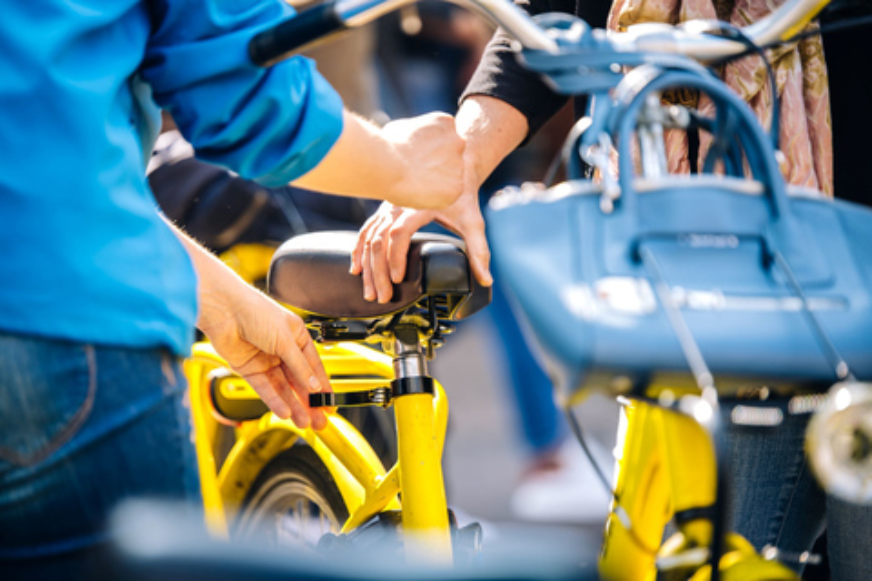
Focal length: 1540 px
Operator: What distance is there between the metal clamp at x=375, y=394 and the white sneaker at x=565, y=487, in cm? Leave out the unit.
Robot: 126.5
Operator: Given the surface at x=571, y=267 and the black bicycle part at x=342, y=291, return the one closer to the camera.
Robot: surface at x=571, y=267
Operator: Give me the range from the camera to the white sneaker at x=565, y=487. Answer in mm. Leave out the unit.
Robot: 2867
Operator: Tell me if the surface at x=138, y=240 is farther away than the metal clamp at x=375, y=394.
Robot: No
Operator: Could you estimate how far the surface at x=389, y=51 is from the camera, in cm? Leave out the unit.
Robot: 319.5
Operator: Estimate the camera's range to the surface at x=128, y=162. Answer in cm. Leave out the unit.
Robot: 112.9
